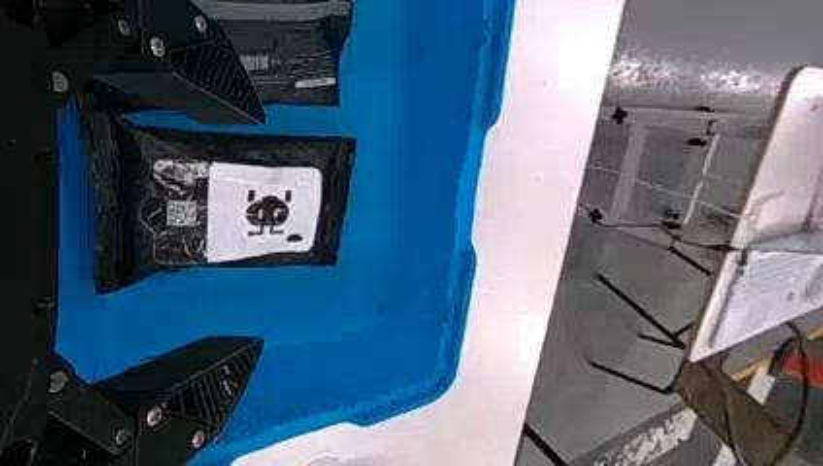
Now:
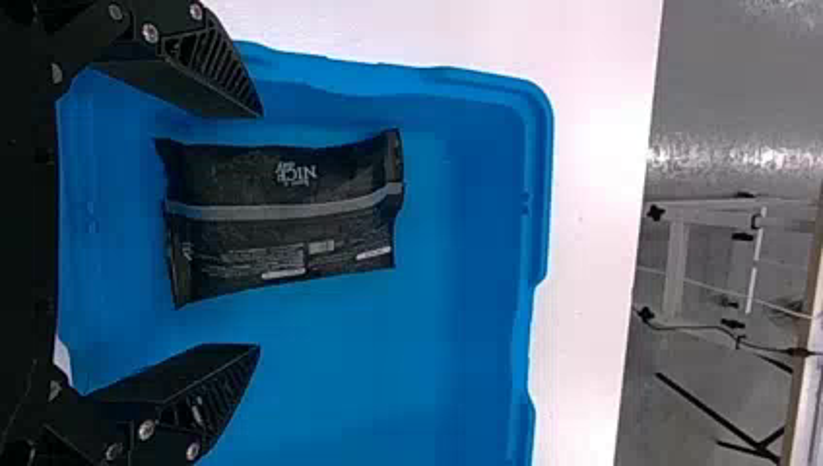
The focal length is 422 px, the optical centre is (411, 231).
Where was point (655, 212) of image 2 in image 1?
[619, 115]
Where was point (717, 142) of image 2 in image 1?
[688, 54]
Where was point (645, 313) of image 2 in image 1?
[595, 214]
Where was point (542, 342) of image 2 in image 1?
[491, 207]
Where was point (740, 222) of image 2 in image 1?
[697, 127]
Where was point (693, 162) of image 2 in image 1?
[663, 71]
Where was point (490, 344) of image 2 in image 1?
[437, 192]
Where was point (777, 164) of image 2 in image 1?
[741, 81]
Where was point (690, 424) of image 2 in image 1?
[618, 318]
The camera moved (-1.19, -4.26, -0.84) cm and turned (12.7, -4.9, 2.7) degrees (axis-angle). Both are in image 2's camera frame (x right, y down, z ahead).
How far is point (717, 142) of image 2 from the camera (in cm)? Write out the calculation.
Same point in image 1: (688, 54)
Lens distortion: small
Without the rotation = (688, 54) rotated by (-12.7, 4.9, -2.7) degrees = (714, 136)
Disparity in y = 136 - 142 = -6 px, too small to triangulate
Depth by eye ≈ 172.1 cm
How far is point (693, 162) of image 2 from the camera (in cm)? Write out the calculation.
Same point in image 1: (663, 71)
Lens distortion: small
Without the rotation = (663, 71) rotated by (-12.7, 4.9, -2.7) degrees = (691, 153)
Disparity in y = 153 - 162 = -9 px, too small to triangulate
Depth by eye ≈ 167.5 cm
